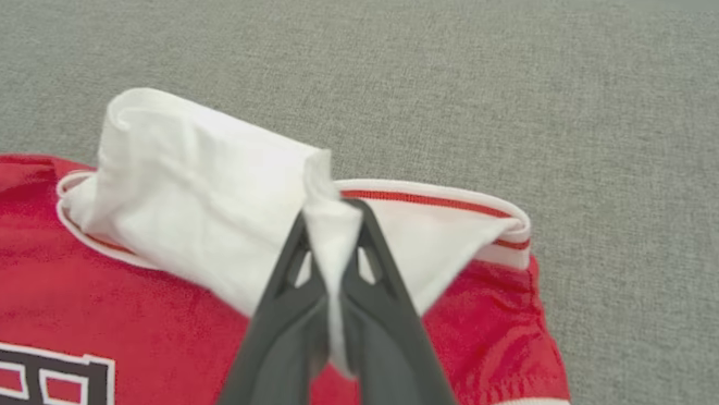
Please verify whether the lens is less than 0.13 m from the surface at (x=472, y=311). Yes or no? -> no
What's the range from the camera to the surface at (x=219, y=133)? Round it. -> 0.13 m
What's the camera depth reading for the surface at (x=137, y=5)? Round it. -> 0.32 m
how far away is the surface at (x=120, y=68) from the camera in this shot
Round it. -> 0.28 m
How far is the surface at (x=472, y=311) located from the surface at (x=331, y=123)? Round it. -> 0.11 m
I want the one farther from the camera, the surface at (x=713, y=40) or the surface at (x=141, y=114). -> the surface at (x=713, y=40)
